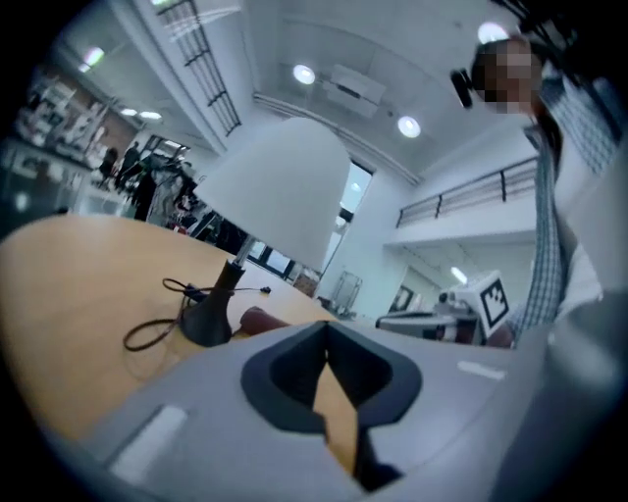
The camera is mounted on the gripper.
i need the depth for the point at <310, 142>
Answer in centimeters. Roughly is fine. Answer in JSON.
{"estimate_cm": 16}
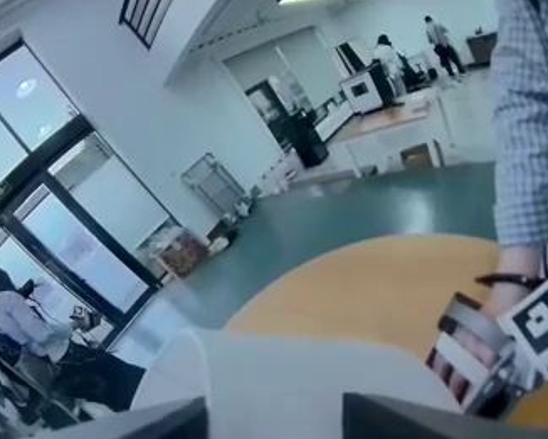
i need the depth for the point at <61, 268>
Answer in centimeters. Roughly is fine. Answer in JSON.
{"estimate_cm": 278}
